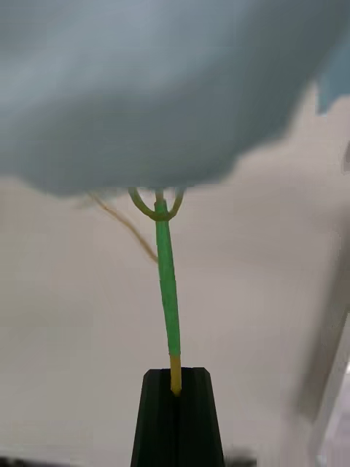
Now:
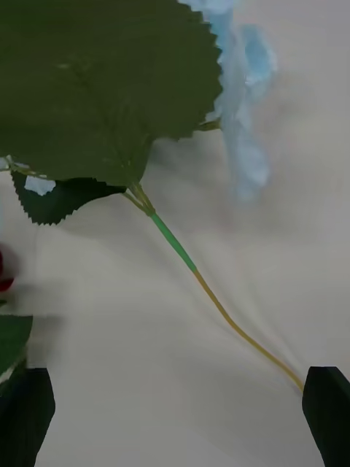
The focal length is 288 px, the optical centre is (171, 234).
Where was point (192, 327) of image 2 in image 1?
[74, 213]
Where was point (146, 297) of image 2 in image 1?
[46, 196]
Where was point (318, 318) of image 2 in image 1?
[140, 198]
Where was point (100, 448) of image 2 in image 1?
[27, 305]
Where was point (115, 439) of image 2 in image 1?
[37, 297]
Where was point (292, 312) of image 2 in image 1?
[127, 196]
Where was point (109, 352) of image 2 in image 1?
[27, 236]
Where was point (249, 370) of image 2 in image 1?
[109, 235]
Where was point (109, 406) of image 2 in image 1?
[30, 274]
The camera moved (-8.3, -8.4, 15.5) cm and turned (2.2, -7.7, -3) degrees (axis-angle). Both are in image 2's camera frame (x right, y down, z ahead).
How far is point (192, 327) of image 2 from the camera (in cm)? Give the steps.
Same point in image 1: (74, 213)
Lens distortion: small
Without the rotation = (74, 213) rotated by (-2.2, 7.7, 3) degrees = (117, 221)
Shift in y = 221 - 327 = -106 px
Pixels from centre = 221 - 234 = -13 px
Depth = (focal length * move down - pixels from centre * move ahead) / shift = (288 * (-8.4) - (-13) * 15.5) / (-106) = (-2419.2 - (-201.5)) / (-106) = -2217.7 / (-106) = 20.9 cm
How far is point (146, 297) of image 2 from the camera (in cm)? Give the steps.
Same point in image 1: (46, 196)
Lens distortion: small
Without the rotation = (46, 196) rotated by (-2.2, 7.7, 3) degrees = (92, 204)
Shift in y = 204 - 297 = -93 px
Pixels from centre = 204 - 234 = -30 px
Depth = (focal length * move down - pixels from centre * move ahead) / shift = (288 * (-8.4) - (-30) * 15.5) / (-93) = (-2419.2 - (-465)) / (-93) = -1954.2 / (-93) = 21.0 cm
